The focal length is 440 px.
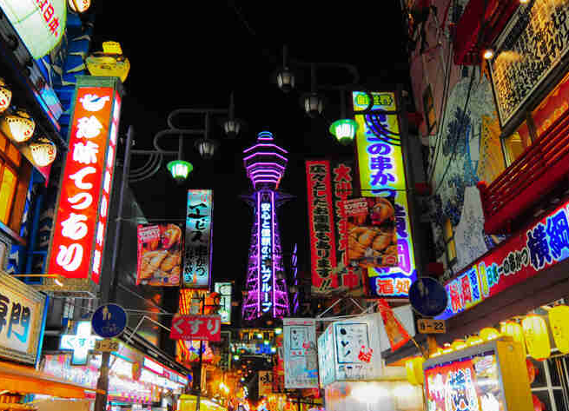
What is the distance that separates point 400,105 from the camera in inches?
505

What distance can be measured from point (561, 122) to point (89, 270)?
346 inches

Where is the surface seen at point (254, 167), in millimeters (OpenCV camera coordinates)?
(-2944, -3505, 40838)

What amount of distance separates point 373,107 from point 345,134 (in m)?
3.22

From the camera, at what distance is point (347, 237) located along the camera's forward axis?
12.0 m

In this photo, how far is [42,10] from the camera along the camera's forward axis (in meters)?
8.24

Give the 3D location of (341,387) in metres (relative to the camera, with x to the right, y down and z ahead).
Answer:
(1.94, 6.33, 15.17)

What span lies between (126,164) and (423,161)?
10254 millimetres

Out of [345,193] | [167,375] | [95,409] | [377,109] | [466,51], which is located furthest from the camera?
[167,375]

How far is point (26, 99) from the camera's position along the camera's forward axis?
9384 millimetres

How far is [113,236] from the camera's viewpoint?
59.2ft

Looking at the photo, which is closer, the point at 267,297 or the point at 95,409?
the point at 95,409

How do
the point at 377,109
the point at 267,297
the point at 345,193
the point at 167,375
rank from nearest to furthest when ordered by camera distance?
the point at 377,109, the point at 345,193, the point at 167,375, the point at 267,297

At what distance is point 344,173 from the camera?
60.4ft

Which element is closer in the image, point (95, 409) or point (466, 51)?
point (95, 409)

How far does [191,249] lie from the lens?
1712 cm

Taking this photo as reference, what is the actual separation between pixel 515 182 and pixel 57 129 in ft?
33.9

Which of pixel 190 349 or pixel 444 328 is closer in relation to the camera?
pixel 444 328

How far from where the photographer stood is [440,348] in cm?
1020

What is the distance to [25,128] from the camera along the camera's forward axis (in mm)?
9238

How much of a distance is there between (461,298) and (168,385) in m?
20.6

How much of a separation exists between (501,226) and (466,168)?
371 centimetres

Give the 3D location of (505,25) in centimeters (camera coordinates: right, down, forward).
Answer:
(464, -381, 1021)
